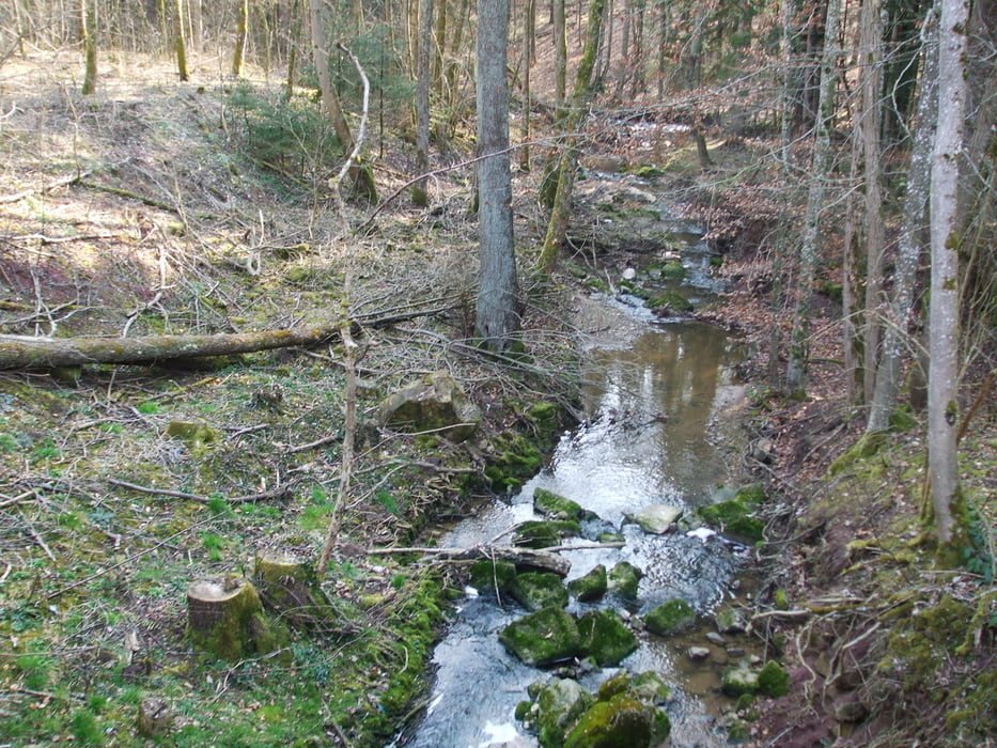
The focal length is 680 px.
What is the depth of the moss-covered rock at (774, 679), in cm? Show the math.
Opposite edges: (773, 660), (773, 698)
Real size ≈ 31.3 cm
Apparent size = 698 - 660 = 38 px
Depth = focal length * real size / apparent size = 680 * 31.3 / 38 = 560.1 cm
